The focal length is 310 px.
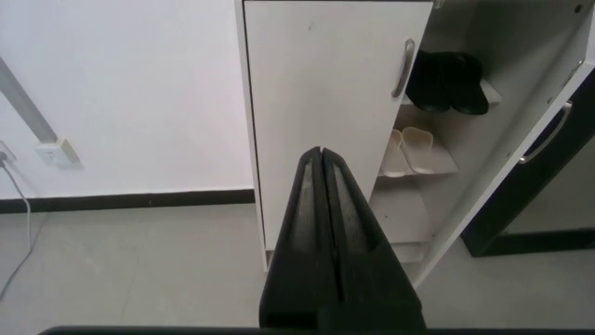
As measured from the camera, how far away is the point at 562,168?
0.627 m

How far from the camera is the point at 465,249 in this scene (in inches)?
36.58

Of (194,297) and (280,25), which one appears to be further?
(194,297)

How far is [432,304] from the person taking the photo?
82.0 centimetres

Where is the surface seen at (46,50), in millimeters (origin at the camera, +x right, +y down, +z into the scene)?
(-512, -246, 630)

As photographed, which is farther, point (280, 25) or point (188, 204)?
point (188, 204)

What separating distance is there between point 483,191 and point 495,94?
0.629 ft

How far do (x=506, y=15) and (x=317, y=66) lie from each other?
1.331 feet

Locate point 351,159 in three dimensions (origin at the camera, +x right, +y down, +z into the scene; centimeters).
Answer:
(9.9, -2.0, 54.5)

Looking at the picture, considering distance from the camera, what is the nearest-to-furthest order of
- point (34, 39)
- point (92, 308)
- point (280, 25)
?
1. point (280, 25)
2. point (34, 39)
3. point (92, 308)

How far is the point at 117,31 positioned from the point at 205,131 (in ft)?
0.934

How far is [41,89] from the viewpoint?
688 mm

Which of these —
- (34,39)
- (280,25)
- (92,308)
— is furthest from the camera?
(92,308)

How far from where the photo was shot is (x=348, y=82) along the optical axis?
429 millimetres

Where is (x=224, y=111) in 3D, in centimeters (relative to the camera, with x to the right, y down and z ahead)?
(-17.6, -14.6, 75.7)

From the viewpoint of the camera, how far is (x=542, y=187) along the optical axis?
666 mm

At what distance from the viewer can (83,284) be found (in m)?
0.829

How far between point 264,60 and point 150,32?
369 millimetres

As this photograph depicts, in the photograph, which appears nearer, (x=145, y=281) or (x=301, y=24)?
(x=301, y=24)

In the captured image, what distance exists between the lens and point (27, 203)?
92.9 centimetres

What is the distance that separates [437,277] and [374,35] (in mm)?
745

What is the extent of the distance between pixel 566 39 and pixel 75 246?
1.207 m

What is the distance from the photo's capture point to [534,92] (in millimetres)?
495
